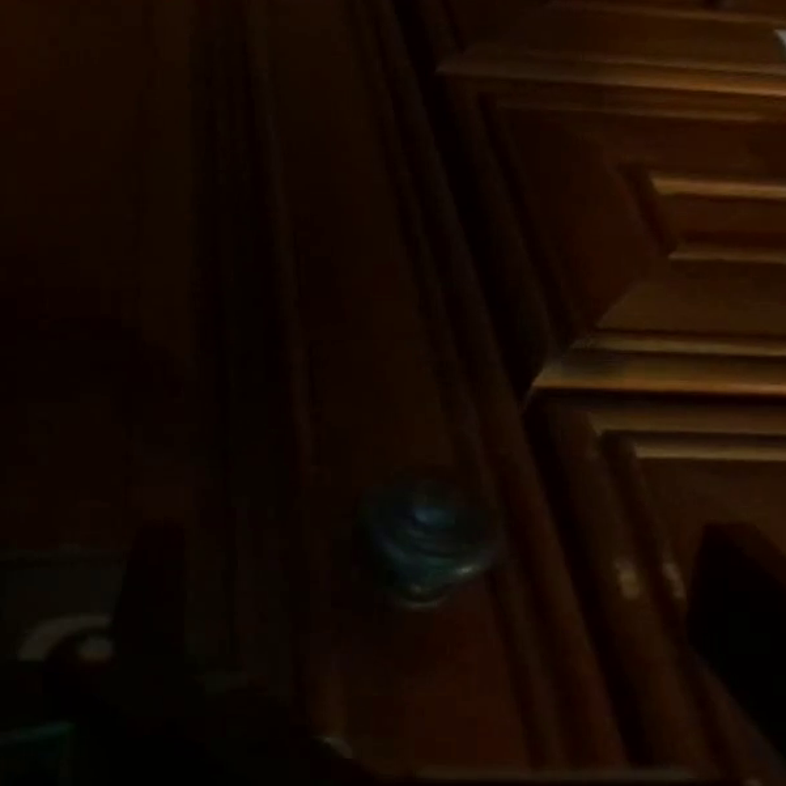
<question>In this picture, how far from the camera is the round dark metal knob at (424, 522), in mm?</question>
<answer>The depth is 184 mm.</answer>
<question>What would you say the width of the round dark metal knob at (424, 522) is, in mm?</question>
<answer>The round dark metal knob at (424, 522): about 25 mm.</answer>
